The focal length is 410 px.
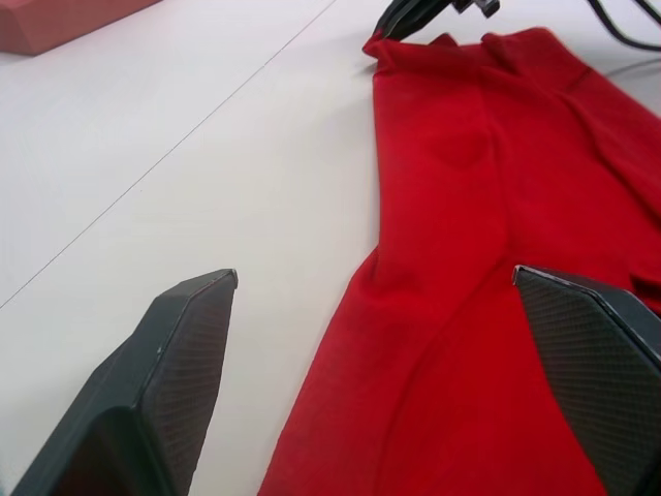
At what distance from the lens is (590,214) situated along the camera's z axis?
21.0 cm

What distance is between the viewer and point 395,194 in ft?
0.74

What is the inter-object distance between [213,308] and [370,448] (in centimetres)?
8.2

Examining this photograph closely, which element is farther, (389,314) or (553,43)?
(553,43)

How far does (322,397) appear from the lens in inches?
5.77

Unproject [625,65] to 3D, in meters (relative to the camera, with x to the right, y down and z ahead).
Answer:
(0.237, -0.145, 0.322)

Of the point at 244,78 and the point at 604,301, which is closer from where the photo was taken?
the point at 604,301

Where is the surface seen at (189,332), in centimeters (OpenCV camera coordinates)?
(-2.4, 1.5, 7.0)

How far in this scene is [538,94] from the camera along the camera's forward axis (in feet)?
0.96

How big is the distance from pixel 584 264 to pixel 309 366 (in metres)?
0.13

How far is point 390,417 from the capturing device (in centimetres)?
13.8

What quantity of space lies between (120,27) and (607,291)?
2.065 feet

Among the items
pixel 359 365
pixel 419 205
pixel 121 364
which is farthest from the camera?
pixel 419 205

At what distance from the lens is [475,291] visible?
0.17 meters

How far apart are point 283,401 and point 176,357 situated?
0.09 m

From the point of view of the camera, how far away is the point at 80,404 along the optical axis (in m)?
0.06

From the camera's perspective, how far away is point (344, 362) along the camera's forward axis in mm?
155

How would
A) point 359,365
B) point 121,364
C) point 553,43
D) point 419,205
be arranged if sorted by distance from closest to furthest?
point 121,364 < point 359,365 < point 419,205 < point 553,43

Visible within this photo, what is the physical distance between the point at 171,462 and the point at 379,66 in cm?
34.8

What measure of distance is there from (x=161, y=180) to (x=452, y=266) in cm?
19.6

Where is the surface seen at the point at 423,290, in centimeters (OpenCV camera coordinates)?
(4.0, 1.9, 17.5)

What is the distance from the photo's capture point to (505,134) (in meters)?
0.27
